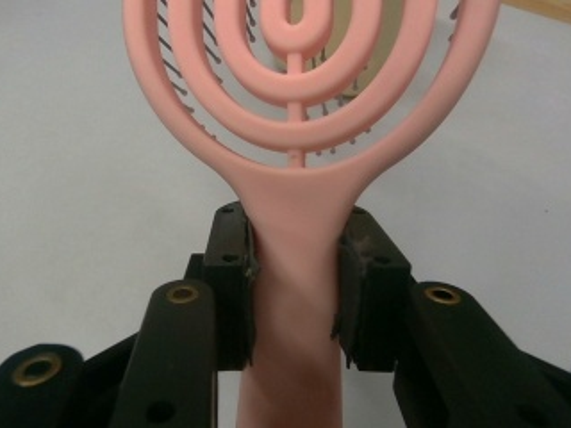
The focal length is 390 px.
Input: is pixel (541, 90) further away than 20cm from cam
Output: yes
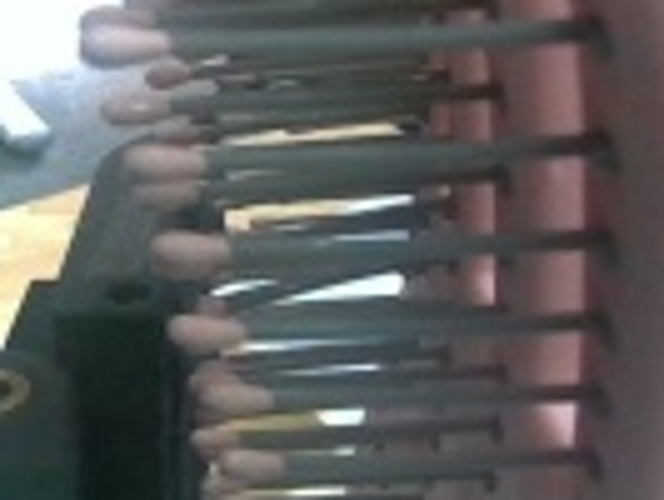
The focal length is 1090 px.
Input: is pixel (636, 87) further away than 9.9cm from cam
Output: no
